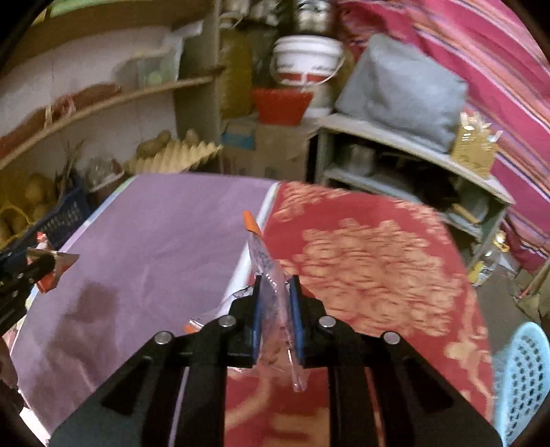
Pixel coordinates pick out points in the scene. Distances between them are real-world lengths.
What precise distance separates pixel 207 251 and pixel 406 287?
0.26 metres

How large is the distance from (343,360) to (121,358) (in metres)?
0.22

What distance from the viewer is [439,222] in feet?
1.05

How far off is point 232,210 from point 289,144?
370 millimetres

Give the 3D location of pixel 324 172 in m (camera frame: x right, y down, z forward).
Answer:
(0.181, -0.200, 0.765)

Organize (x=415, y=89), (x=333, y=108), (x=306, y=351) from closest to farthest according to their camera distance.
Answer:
(x=306, y=351), (x=415, y=89), (x=333, y=108)

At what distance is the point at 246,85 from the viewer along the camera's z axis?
0.76 metres

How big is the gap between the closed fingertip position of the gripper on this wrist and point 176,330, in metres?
0.13

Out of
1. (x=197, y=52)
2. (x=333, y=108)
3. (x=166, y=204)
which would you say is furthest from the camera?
(x=333, y=108)

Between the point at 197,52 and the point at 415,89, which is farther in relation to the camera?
the point at 197,52

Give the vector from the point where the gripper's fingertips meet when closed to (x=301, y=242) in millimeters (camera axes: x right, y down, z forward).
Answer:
(33, -14, 153)

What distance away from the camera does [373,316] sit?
0.20m

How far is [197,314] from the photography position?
0.646ft

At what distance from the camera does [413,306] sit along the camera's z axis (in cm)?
20.0

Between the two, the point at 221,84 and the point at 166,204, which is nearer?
the point at 166,204

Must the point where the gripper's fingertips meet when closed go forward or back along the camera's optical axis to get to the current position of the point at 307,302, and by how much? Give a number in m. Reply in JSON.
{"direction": "back", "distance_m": 0.041}

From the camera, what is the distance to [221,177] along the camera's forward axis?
0.39m

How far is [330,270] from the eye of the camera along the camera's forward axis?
24.7 cm

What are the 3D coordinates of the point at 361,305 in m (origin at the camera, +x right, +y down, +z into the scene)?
(0.093, 0.087, 0.208)

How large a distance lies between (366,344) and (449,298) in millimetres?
239

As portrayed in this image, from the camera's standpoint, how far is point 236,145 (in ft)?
2.33

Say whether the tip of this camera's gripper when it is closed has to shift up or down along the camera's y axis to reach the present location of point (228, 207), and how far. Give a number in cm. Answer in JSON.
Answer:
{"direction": "up", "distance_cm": 6.6}

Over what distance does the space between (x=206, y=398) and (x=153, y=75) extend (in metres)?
0.72

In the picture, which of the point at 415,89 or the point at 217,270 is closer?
the point at 217,270

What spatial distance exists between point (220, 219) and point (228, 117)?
0.61 m

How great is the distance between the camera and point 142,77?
40.9 centimetres

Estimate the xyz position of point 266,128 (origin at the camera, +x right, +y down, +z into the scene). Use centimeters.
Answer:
(-3.2, -31.1, 63.0)
